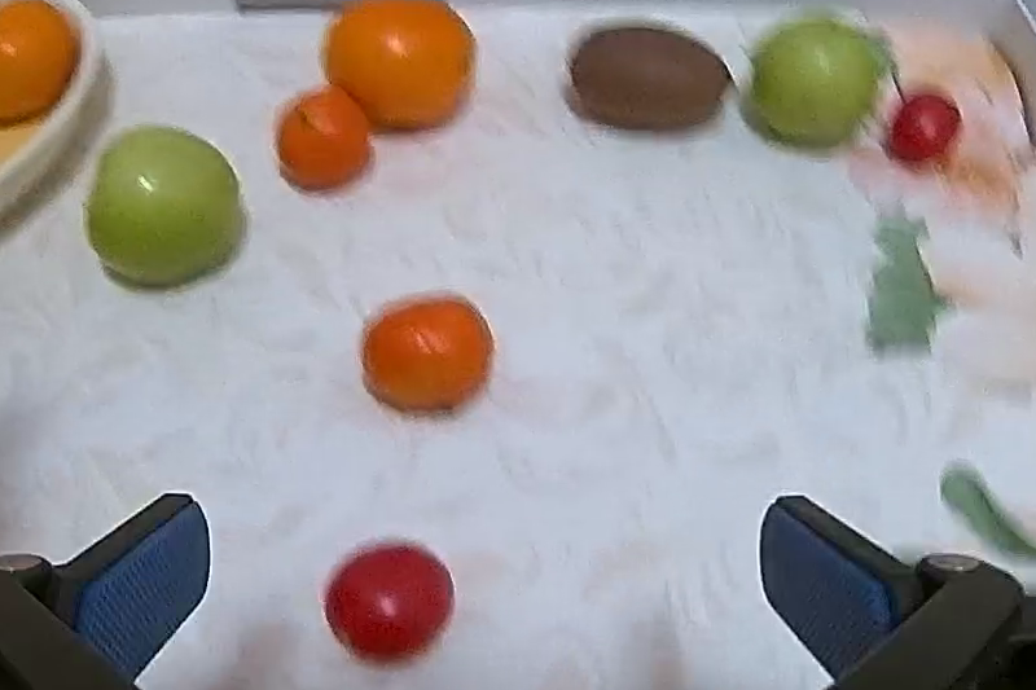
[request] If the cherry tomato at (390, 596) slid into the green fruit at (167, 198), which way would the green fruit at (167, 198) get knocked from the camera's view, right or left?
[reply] left
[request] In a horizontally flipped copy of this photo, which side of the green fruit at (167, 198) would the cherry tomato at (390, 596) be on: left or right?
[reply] left
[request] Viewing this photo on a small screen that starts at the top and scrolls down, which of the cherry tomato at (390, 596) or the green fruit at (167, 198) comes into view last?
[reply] the cherry tomato
